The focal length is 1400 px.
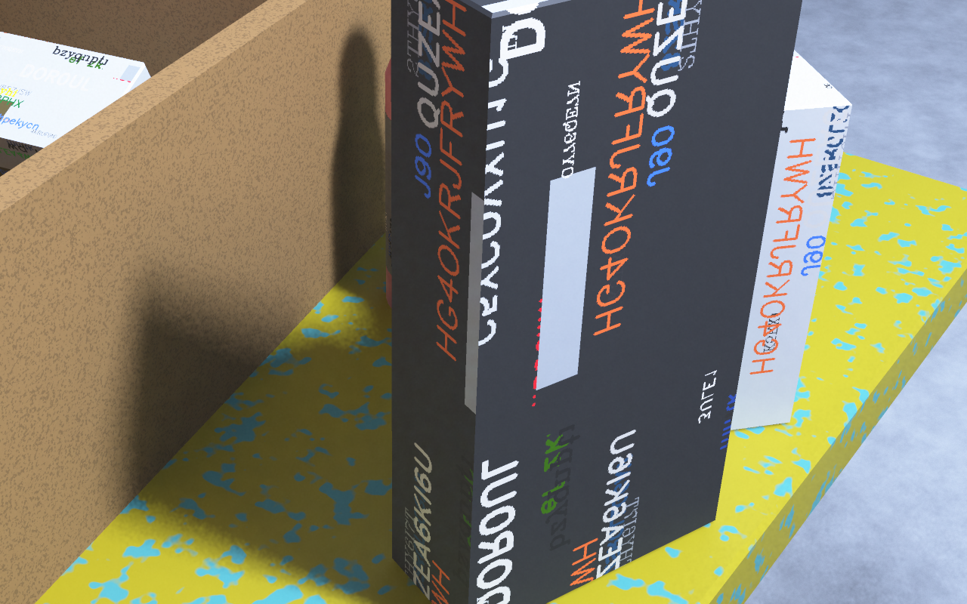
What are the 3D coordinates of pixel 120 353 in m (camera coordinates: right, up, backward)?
(-0.106, -0.015, -0.406)

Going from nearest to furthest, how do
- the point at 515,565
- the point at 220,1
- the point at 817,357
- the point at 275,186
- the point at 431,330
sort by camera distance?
the point at 431,330, the point at 515,565, the point at 275,186, the point at 817,357, the point at 220,1

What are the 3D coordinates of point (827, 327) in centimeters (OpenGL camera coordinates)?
(13.0, -1.0, -52.6)

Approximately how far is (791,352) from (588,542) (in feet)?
0.349

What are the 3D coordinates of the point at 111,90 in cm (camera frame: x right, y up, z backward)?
(-13.0, 7.4, -48.6)

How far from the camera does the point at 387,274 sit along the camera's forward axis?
0.522 meters

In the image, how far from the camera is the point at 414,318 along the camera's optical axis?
356 mm

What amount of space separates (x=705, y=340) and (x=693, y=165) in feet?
0.195

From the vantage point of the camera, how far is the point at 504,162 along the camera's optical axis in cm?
30.8

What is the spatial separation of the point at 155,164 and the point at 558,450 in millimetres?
141

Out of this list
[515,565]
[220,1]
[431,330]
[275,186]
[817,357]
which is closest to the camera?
[431,330]

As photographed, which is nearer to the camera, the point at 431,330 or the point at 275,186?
the point at 431,330

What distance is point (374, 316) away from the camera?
20.54 inches

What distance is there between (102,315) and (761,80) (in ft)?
0.627

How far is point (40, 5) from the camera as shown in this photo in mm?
591

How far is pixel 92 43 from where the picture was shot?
59.1 centimetres

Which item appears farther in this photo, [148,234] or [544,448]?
[148,234]

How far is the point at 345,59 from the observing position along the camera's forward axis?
500mm

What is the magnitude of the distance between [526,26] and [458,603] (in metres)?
0.169

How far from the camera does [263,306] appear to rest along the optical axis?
1.592ft

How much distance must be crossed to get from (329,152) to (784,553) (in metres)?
0.947

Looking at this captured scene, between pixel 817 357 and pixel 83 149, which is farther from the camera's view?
pixel 817 357

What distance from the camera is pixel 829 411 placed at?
483 millimetres
